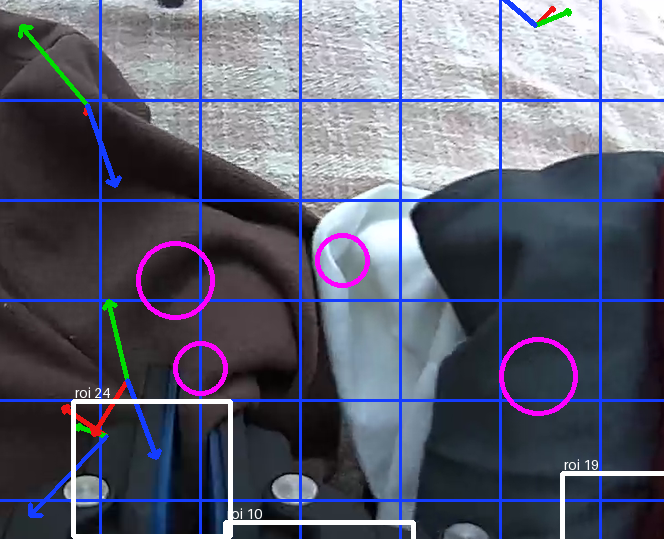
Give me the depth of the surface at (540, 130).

292 millimeters

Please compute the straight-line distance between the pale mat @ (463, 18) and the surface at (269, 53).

126 millimeters

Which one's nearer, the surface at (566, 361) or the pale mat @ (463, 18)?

The surface at (566, 361)

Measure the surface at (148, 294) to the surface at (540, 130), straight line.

240 millimeters

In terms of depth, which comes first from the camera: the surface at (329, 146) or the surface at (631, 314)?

The surface at (631, 314)

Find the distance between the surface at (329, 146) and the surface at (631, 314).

170 millimeters

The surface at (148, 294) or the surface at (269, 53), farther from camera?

The surface at (269, 53)

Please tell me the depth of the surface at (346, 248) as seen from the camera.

152 millimeters

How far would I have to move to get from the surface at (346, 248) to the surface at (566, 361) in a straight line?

67 millimeters

